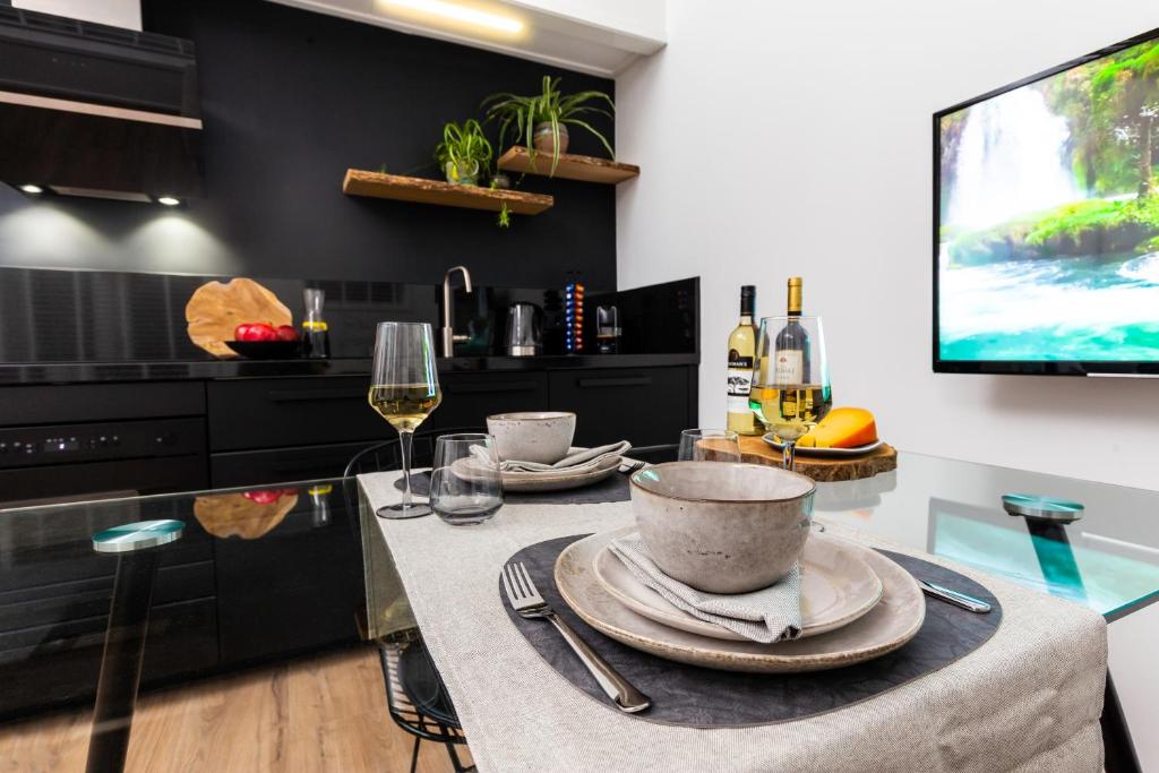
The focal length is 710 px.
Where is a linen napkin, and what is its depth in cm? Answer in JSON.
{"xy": [721, 609], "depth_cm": 48.4}
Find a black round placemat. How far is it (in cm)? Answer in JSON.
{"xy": [756, 690], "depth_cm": 45.8}
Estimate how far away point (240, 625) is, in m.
0.74
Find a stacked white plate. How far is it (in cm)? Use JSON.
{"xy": [830, 611], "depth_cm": 51.6}
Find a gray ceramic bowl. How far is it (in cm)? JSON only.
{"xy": [723, 522], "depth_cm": 49.9}
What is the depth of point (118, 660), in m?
0.68
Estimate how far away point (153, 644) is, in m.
0.69
